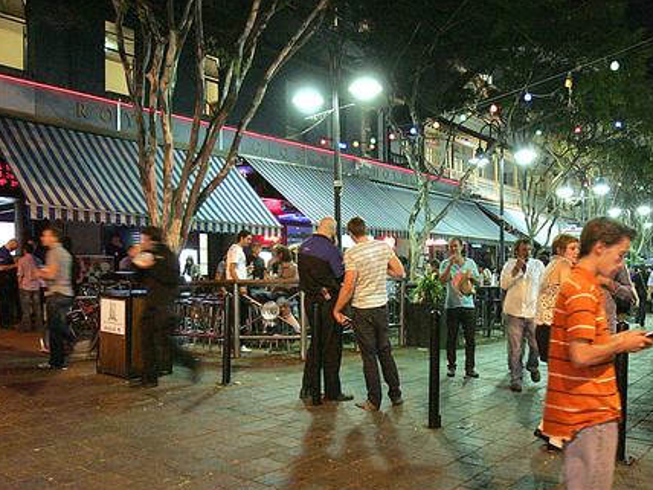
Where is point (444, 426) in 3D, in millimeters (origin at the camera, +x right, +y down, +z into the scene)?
(1153, 1775, 6185)

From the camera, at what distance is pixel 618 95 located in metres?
19.8

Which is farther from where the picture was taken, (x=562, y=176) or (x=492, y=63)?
(x=562, y=176)

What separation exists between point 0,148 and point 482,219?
19.9m

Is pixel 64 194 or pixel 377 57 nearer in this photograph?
pixel 64 194

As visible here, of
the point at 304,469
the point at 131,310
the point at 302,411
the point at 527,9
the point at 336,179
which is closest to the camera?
the point at 304,469

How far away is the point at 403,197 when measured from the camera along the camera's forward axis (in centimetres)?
2287

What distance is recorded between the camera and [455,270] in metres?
9.49

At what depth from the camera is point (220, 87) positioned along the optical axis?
16912 millimetres

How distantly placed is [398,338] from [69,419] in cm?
739

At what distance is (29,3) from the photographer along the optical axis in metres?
13.7

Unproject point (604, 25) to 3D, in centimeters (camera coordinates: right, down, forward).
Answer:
(789, -620, 1913)

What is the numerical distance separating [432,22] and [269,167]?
557 centimetres

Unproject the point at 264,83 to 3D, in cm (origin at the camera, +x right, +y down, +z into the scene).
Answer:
(-109, -282, 1144)

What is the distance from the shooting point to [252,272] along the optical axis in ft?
41.2

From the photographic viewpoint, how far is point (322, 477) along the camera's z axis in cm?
465

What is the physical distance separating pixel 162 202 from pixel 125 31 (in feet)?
20.0

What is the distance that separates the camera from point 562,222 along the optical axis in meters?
40.2

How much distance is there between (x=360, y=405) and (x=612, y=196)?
31.5 metres

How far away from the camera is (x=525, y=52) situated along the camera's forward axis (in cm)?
1865

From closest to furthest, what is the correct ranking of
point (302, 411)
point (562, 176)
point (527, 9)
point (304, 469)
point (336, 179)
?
1. point (304, 469)
2. point (302, 411)
3. point (336, 179)
4. point (527, 9)
5. point (562, 176)

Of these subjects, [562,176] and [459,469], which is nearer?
[459,469]

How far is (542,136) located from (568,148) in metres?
1.29
